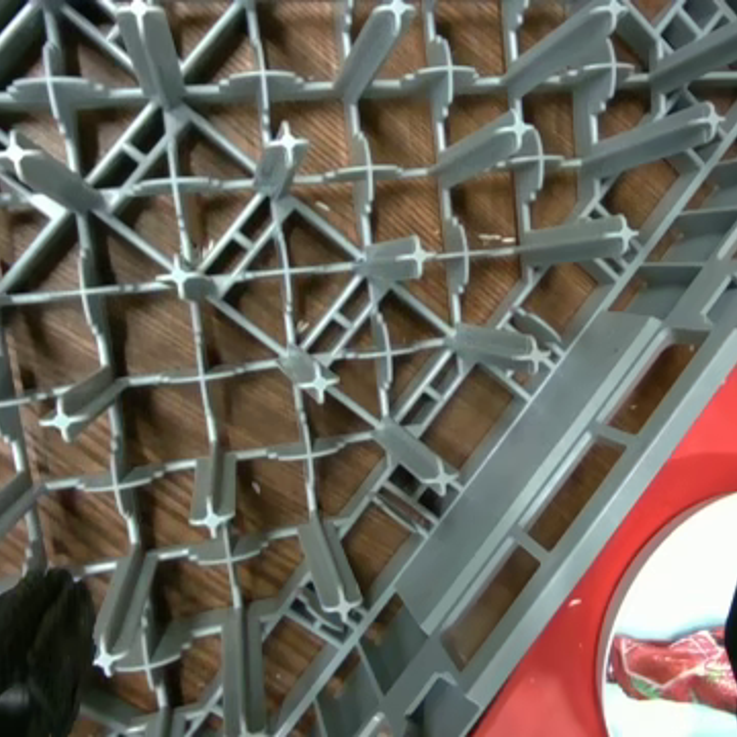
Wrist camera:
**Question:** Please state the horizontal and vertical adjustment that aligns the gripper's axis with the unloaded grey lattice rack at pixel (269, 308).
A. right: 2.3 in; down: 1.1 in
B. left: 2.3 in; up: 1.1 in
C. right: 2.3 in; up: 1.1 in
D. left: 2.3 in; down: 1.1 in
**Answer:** D

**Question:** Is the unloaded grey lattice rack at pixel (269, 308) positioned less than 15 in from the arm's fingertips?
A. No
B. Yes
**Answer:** B

